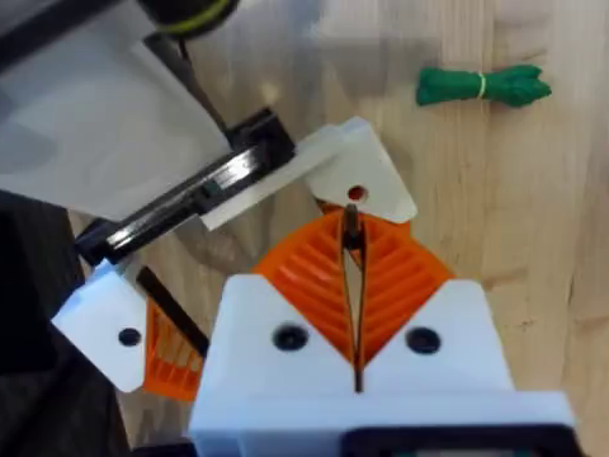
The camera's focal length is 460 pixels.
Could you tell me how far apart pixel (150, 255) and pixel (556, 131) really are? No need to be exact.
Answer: I get 372 mm.
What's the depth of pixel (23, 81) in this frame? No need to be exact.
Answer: I'd say 110 mm.
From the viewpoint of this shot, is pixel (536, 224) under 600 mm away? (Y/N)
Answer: Y.
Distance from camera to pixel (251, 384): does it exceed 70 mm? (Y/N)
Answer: Y.
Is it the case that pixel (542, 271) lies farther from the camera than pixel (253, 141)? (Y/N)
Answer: Y.
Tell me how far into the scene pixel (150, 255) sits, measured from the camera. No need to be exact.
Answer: Estimated at 424 mm.
